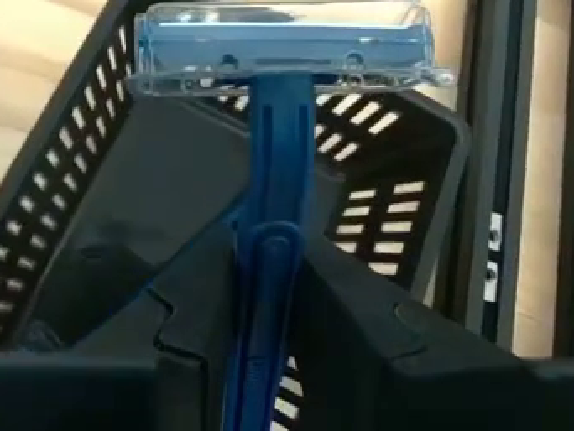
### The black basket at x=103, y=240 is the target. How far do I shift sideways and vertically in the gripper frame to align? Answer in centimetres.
4.9 left and 3.8 down

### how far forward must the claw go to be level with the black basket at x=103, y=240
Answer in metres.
0.066

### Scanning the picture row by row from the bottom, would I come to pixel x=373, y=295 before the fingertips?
Yes.

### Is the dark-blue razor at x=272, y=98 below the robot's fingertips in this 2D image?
No.

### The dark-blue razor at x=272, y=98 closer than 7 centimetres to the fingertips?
Yes.

